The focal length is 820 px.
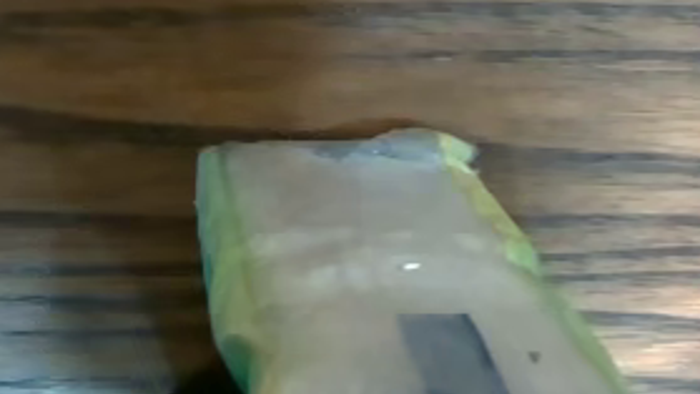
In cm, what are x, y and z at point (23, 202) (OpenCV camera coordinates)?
(-3.3, 0.0, 8.4)

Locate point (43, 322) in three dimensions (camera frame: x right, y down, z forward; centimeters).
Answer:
(-3.3, 1.3, 9.0)

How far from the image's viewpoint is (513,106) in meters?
0.09

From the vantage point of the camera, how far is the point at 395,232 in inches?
3.07

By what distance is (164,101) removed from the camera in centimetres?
8.1

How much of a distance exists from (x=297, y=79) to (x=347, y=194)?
13mm

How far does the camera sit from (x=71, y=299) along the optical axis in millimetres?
90

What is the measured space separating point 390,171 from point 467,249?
1.2cm

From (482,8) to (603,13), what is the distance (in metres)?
0.01

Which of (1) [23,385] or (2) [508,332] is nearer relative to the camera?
(2) [508,332]

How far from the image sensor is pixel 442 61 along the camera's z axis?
8.3cm

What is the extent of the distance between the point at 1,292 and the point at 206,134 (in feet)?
0.09

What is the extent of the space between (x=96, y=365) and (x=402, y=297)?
0.134 feet

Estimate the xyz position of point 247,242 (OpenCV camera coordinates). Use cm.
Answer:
(-0.9, 0.4, 7.6)

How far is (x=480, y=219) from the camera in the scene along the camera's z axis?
8.2 centimetres

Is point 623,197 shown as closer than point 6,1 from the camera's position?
No

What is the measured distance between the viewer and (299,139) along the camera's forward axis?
85 millimetres

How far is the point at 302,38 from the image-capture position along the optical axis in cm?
8.0

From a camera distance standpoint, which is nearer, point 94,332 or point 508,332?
point 508,332

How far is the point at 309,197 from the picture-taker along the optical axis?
0.263ft
